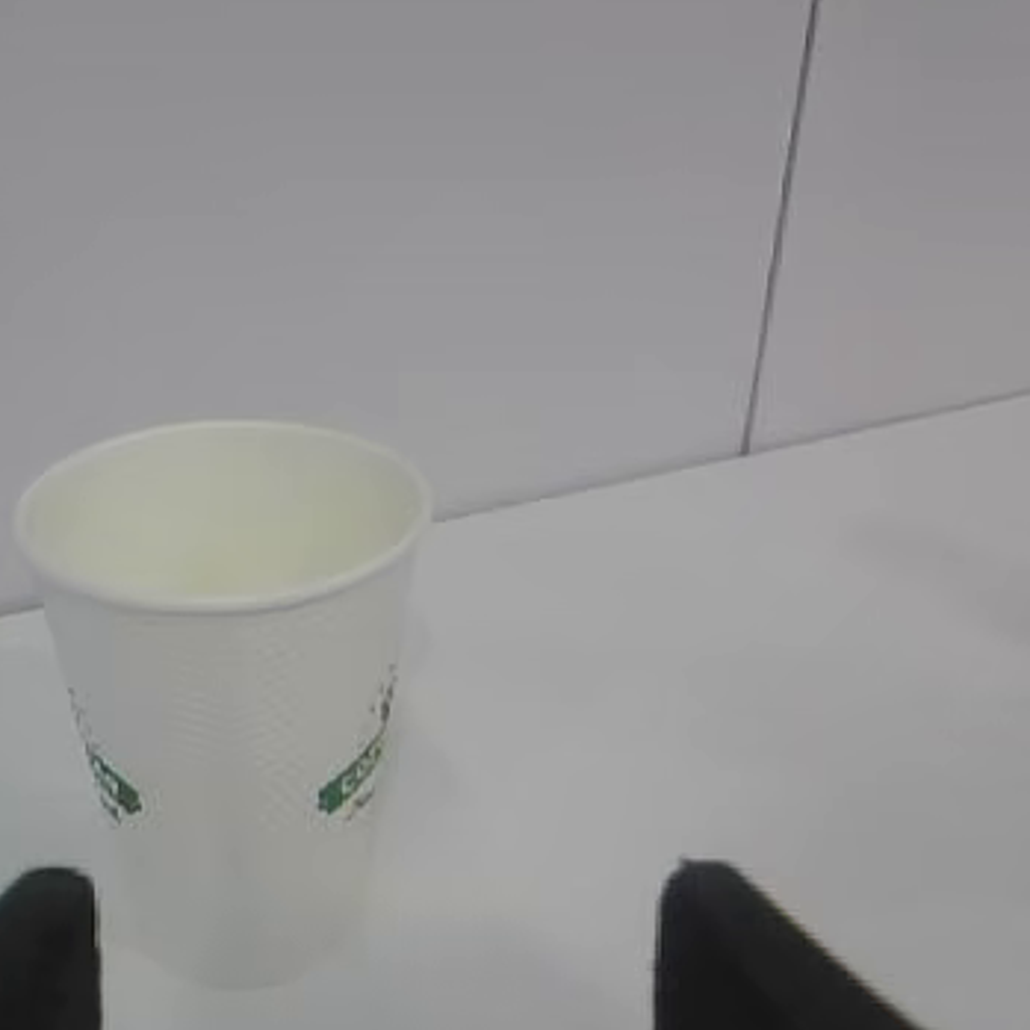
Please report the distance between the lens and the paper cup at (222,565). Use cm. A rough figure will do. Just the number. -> 38
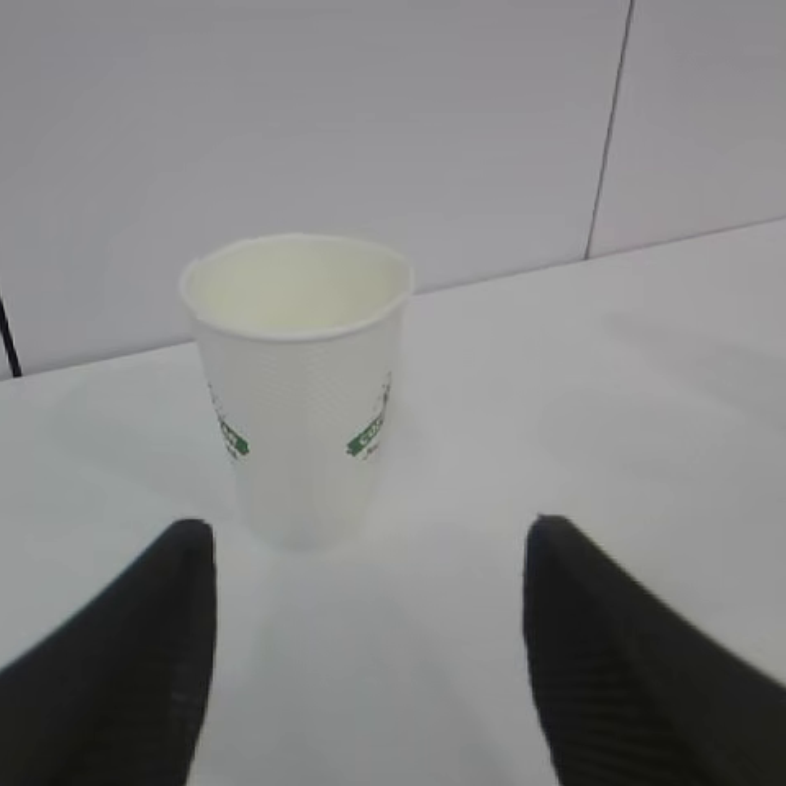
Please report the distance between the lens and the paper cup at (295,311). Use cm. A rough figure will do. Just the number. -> 38
